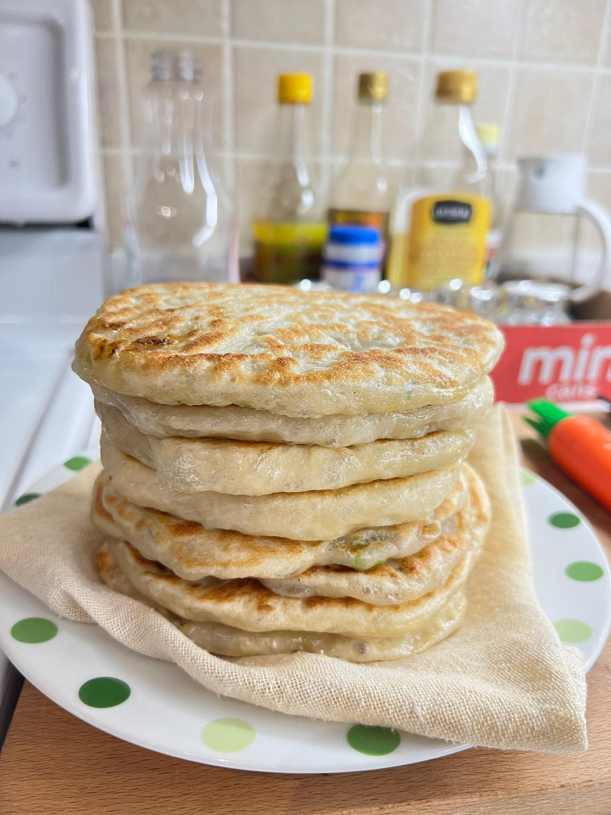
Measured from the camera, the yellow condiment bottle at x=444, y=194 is 25.1 inches away.
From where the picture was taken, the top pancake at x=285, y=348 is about 13.0 inches away.
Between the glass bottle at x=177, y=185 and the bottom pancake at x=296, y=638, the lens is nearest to the bottom pancake.
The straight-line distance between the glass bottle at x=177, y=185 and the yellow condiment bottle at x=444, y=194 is 7.7 inches.
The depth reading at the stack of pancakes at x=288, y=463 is 12.7 inches.
